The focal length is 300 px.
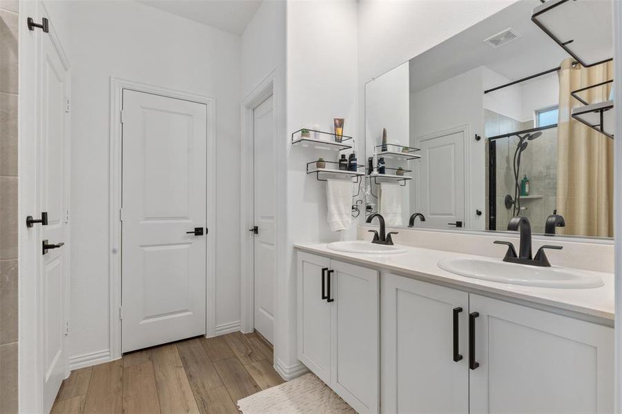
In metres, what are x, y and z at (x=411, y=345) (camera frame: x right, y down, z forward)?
(0.40, 0.56, 1.21)

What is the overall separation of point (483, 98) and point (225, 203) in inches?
83.3

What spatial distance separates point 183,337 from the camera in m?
2.52

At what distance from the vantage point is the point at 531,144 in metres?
1.36

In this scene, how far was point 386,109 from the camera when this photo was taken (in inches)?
84.4

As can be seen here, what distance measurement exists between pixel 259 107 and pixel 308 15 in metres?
0.85

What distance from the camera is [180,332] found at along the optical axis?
2512 millimetres

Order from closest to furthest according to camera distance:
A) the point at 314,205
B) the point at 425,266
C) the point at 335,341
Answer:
the point at 425,266
the point at 335,341
the point at 314,205

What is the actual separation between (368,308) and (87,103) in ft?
7.83

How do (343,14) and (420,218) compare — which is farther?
(343,14)

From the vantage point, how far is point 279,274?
6.83ft

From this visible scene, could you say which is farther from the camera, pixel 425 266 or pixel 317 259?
pixel 317 259

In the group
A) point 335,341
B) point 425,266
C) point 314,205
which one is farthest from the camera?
point 314,205

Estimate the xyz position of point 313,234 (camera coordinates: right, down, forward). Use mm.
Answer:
(20, 198, 2129)

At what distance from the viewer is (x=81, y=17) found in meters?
2.17

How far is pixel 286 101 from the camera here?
202 centimetres

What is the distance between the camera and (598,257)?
3.74ft

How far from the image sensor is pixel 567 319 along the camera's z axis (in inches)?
31.1

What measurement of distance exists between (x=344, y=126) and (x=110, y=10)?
6.48 feet

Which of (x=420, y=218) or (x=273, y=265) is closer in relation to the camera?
(x=420, y=218)

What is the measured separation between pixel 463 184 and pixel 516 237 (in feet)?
1.26

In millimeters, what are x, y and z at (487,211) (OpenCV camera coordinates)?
(894, 23, 1530)

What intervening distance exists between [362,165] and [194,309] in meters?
1.85
